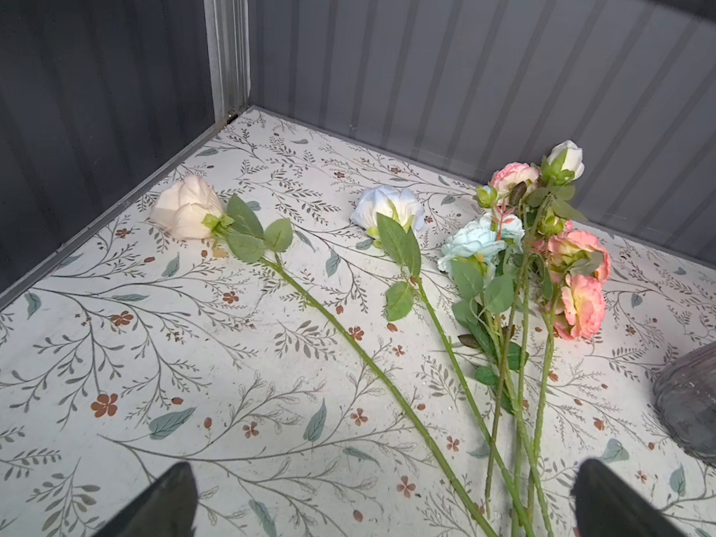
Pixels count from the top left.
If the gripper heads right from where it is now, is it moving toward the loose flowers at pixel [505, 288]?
yes
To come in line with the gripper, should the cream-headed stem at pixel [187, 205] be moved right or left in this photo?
right
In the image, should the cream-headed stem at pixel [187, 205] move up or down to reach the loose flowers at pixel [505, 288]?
down
